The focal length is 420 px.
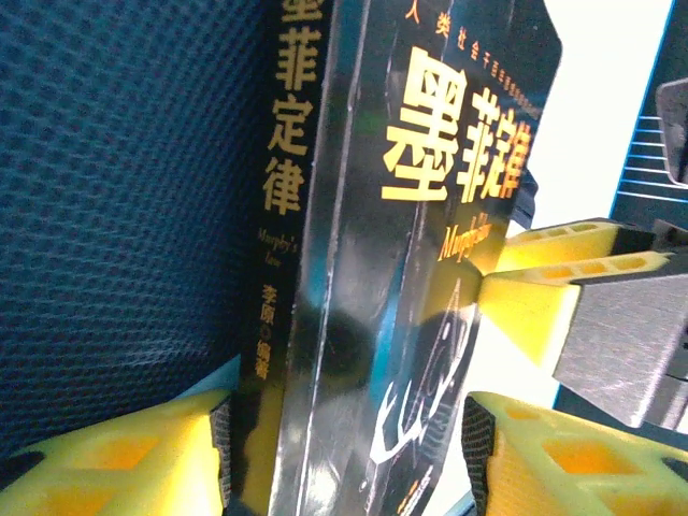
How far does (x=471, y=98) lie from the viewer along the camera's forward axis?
0.353ft

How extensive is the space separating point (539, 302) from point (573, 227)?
7.4 centimetres

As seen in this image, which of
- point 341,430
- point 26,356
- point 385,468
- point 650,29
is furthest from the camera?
point 650,29

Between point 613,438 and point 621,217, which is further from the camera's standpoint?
point 621,217

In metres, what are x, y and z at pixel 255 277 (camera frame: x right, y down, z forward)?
(-0.016, 0.004, 0.076)

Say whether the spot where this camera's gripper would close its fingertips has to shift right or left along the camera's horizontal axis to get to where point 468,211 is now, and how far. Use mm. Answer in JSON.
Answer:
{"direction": "right", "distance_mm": 37}

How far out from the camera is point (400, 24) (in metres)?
0.072

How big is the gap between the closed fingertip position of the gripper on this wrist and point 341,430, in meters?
0.008

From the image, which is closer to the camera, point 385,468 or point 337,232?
point 337,232

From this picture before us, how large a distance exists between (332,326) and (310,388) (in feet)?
0.043

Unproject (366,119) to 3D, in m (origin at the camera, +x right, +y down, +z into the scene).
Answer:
(0.004, -0.024, 0.073)

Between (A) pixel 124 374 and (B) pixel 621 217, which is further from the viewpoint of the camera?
(B) pixel 621 217

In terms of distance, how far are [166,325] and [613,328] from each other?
13.7cm

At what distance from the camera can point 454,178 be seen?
0.113m

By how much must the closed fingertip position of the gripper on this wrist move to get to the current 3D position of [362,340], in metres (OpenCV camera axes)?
(0.003, -0.015, 0.002)

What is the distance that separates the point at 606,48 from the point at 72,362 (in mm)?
488

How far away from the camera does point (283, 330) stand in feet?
0.242

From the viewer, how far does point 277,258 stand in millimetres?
73

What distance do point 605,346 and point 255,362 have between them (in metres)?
0.122

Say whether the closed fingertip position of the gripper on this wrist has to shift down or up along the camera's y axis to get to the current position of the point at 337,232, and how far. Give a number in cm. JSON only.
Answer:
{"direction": "up", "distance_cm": 3.9}

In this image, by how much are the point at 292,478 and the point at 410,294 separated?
0.051 meters

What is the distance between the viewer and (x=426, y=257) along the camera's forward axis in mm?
112

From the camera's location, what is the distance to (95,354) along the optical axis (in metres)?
0.068

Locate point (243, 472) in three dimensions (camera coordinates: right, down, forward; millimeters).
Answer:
(-20, 44, 85)

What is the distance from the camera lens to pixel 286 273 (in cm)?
7.2

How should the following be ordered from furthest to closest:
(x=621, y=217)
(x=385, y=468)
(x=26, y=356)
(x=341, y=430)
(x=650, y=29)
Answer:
(x=621, y=217) > (x=650, y=29) > (x=385, y=468) > (x=341, y=430) > (x=26, y=356)

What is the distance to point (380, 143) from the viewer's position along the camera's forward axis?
79 millimetres
